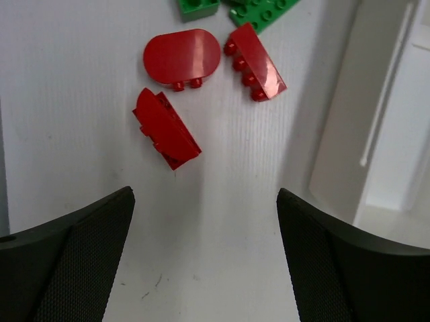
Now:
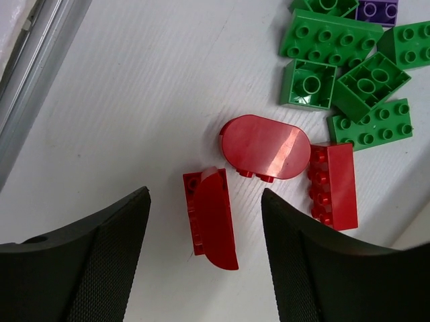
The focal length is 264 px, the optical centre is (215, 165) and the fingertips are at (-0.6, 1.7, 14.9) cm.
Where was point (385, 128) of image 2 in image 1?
out of view
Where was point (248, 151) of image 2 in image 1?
[169, 66]
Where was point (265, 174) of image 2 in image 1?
[191, 78]
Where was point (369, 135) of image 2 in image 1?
[266, 11]
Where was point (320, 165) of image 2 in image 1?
[236, 53]
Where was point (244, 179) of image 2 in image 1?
[185, 95]
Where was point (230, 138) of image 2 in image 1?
[149, 62]
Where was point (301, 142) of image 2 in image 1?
[206, 39]
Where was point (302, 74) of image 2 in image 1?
out of view
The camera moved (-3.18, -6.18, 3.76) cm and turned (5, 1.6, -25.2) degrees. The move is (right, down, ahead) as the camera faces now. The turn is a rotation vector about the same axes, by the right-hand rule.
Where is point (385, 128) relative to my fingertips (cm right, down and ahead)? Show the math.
Same point in image 1: out of view, so can't triangulate
Depth by eye ~ 20.5 cm
Right of the camera ~ 13.4 cm
Down from the camera ~ -2.9 cm
From the fingertips = (right, down, depth) - fingertips = (13.4, -2.9, 20.5) - (-0.6, 1.7, 14.9) = (14.0, -4.6, 5.6) cm
Between the fingers? no
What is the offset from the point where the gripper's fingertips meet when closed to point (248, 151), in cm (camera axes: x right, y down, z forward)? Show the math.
Same point in image 1: (169, 66)
Lens distortion: small
Without the rotation = (169, 66) rotated by (-5, -1.6, 25.2) degrees = (204, 79)
Shift in y = 79 - 151 = -72 px
Pixels from centre = 79 - 165 = -86 px
Depth = (focal length * move down - pixels from centre * move ahead) / shift = (264 * (-6.18) - (-86) * 3.76) / (-72) = (-1631.52 - (-323.36)) / (-72) = -1308.16 / (-72) = 18.2 cm
Right of the camera = (x - centre x) * depth / focal length = (248 - 215) * 18.2 / 264 = 2.3 cm
Down from the camera = (y - centre y) * depth / focal length = (151 - 165) * 18.2 / 264 = -1.0 cm
From the fingertips = (right, down, depth) - fingertips = (2.3, -1.0, 18.2) - (-0.6, 1.7, 14.9) = (2.9, -2.7, 3.3) cm
Between the fingers? no
